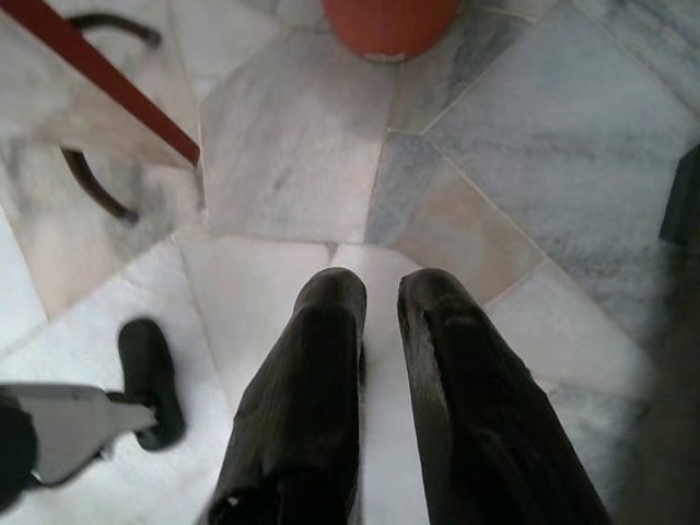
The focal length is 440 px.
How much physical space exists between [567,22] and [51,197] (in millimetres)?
826

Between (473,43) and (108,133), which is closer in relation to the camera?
(108,133)

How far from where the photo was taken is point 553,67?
0.646 m

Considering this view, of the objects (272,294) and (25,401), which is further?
(272,294)

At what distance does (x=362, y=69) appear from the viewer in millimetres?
658

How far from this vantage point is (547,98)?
644 mm

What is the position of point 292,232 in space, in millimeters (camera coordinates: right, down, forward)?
(-84, -40, 654)

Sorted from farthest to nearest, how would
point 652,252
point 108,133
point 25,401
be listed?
point 652,252 > point 25,401 > point 108,133

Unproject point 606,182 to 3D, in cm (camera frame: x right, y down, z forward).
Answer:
(37.7, -11.3, 63.6)

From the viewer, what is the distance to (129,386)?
24.26 inches

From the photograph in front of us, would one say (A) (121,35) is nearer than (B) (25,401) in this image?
No

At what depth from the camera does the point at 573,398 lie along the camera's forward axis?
62.9 centimetres

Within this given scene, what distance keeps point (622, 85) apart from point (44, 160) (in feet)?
2.898

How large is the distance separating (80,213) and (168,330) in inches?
8.96

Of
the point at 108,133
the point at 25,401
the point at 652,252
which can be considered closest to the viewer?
the point at 108,133

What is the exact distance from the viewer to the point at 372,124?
2.145 ft

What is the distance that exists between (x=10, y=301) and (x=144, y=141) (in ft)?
1.739

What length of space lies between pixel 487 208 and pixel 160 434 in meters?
0.568

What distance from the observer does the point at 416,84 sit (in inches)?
25.67

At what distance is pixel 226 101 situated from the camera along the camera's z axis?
2.185 ft

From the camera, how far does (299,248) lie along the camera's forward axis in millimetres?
652

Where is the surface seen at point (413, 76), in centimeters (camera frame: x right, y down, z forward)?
(9.8, -27.4, 65.3)

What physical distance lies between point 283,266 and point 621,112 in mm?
548
